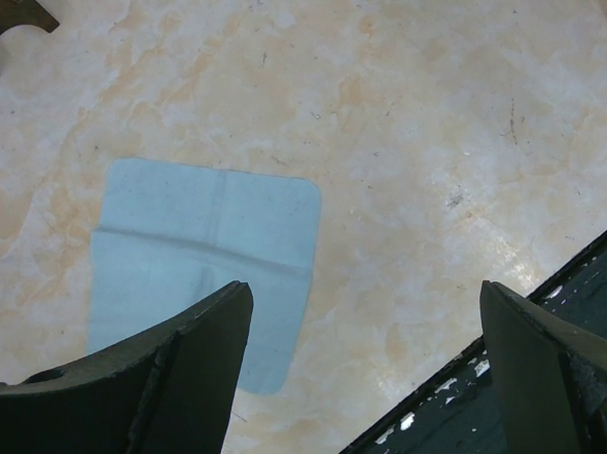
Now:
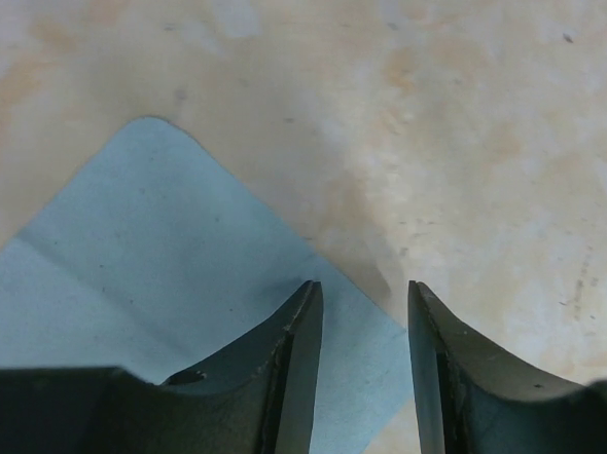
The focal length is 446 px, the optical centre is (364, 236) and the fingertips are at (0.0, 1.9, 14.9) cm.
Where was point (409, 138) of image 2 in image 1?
[379, 56]
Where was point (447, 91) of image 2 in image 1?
[395, 30]
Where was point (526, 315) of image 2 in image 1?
[477, 144]
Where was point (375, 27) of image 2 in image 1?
[350, 8]
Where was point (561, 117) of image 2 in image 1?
[469, 29]
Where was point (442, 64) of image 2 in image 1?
[389, 17]
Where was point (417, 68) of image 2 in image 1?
[375, 22]
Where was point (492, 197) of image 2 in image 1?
[436, 79]
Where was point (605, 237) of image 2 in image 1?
[522, 92]
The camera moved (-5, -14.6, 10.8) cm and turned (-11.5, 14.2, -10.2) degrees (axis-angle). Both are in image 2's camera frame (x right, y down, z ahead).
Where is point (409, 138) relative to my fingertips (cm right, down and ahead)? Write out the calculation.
In image 1: (379, 56)
Lens distortion: small
Without the rotation = (379, 56) rotated by (11.5, -14.2, 10.2) degrees = (308, -66)
Shift in y = -66 − 138 = -204 px
Pixels from centre = -66 − 236 = -302 px
Depth = (focal length × move down − pixels from centre × move ahead) / shift = (446 × (-14.6) − (-302) × 10.8) / (-204) = (-6511.6 − (-3261.6)) / (-204) = -3250 / (-204) = 15.9 cm
Right of the camera = (x − centre x) × depth / focal length = (409 − 364) × 15.9 / 446 = 1.6 cm
Down from the camera = (y − centre y) × depth / focal length = (138 − 236) × 15.9 / 446 = -3.5 cm
From the fingertips = (right, down, depth) − fingertips = (1.6, -3.5, 15.9) − (0.0, 1.9, 14.9) = (1.6, -5.4, 1.0) cm
Between the fingers? no
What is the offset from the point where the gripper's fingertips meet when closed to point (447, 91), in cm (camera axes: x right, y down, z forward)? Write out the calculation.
In image 1: (395, 30)
Lens distortion: small
Without the rotation = (395, 30) rotated by (11.5, -14.2, 10.2) degrees = (331, -92)
Shift in y = -92 − 91 = -183 px
Pixels from centre = -92 − 236 = -328 px
Depth = (focal length × move down − pixels from centre × move ahead) / shift = (446 × (-14.6) − (-328) × 10.8) / (-183) = (-6511.6 − (-3542.4)) / (-183) = -2969.2 / (-183) = 16.2 cm
Right of the camera = (x − centre x) × depth / focal length = (447 − 364) × 16.2 / 446 = 3.0 cm
Down from the camera = (y − centre y) × depth / focal length = (91 − 236) × 16.2 / 446 = -5.3 cm
From the fingertips = (right, down, depth) − fingertips = (3.0, -5.3, 16.2) − (0.0, 1.9, 14.9) = (3.0, -7.2, 1.3) cm
Between the fingers? no
